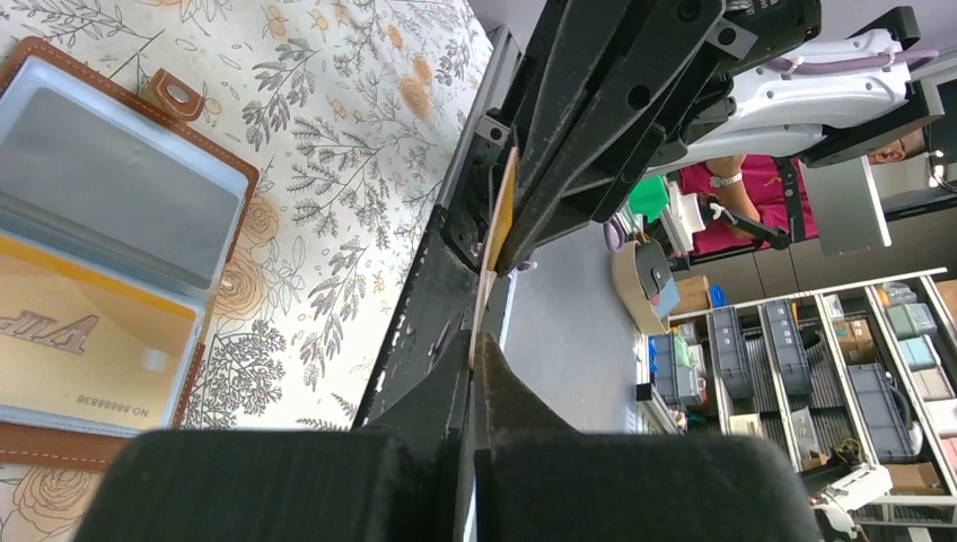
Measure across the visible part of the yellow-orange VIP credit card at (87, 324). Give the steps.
Actual span ≈ 5.4 cm
Opposite edges: (66, 415), (100, 273)
Span in pixels = sqrt((100 - 66)^2 + (415 - 273)^2) = 146 px
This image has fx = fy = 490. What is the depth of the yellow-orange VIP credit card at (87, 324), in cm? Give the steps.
Distance = focal length * actual span / span in pixels = 490 * 5.4 / 146 = 18.1 cm
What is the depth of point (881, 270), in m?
3.569
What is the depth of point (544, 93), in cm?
17.4
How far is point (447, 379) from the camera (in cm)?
10.0
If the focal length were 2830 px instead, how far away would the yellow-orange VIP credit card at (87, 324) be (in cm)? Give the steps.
Distance = focal length * actual span / span in pixels = 2830 * 5.4 / 146 = 104.7 cm
